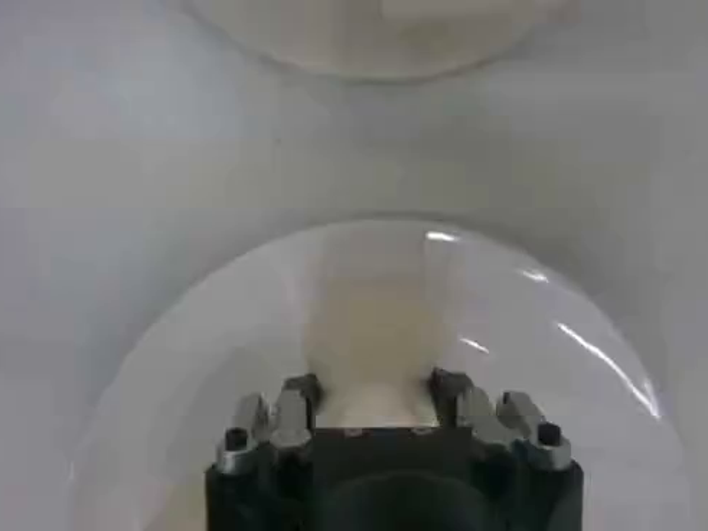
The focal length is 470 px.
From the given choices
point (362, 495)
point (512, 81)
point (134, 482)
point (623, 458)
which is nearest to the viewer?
point (362, 495)

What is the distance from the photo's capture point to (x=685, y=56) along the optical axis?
0.940 ft

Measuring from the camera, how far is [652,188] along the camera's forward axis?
0.276 meters

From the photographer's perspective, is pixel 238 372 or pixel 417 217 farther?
pixel 417 217

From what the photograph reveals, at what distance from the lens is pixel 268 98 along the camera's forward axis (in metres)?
0.270

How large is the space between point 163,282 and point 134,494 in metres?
0.107

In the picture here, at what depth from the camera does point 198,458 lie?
23.7 centimetres

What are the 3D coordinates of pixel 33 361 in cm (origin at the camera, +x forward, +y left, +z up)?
(24.6, 17.0, -5.1)

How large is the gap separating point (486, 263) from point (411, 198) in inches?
2.21

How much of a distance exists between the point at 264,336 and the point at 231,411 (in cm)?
4.3

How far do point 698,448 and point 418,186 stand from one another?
21.6 cm

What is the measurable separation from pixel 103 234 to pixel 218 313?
0.085 m

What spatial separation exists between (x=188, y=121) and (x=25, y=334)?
0.473 feet

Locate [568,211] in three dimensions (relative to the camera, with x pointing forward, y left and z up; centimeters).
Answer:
(27.2, -12.4, 3.1)

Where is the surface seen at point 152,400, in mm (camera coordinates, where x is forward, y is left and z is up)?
(229, 99, -66)

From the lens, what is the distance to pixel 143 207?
0.849 feet

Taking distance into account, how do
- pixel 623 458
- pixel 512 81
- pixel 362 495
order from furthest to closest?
pixel 512 81
pixel 623 458
pixel 362 495

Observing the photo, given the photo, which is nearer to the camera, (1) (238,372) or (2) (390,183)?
(1) (238,372)

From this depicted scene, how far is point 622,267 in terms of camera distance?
10.60 inches

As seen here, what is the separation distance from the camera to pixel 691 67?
28.6cm

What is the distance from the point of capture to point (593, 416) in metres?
0.251

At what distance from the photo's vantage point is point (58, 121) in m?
0.262

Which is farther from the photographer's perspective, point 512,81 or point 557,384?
point 512,81
